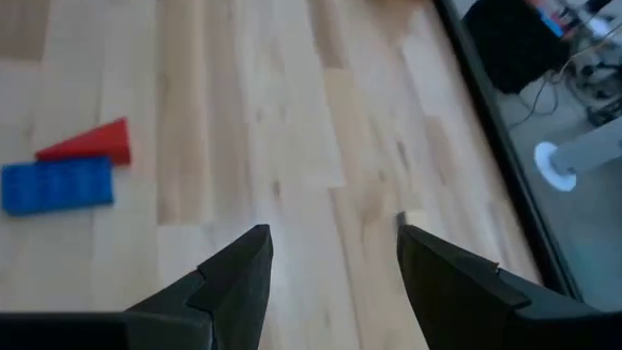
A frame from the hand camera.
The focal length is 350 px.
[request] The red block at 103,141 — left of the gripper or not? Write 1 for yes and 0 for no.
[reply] 1
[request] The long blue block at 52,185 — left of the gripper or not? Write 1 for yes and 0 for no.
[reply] 1
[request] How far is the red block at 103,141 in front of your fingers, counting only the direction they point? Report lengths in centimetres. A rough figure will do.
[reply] Along the tool axis, the red block at 103,141 sits beyond the tool tip by 15 cm.
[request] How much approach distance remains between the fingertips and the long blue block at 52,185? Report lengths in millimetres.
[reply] The forward offset of the long blue block at 52,185 from the gripper's fingertips along the gripper's axis is 125 mm.
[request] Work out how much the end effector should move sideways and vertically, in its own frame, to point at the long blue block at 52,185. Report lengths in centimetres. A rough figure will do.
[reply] To line the gripper up with the long blue block at 52,185 in its own frame, it should move 19 cm left and 3 cm down.
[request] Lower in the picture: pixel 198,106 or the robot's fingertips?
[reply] The robot's fingertips are lower in the picture.
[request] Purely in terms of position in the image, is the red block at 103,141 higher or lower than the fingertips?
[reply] The red block at 103,141 is higher in the image.
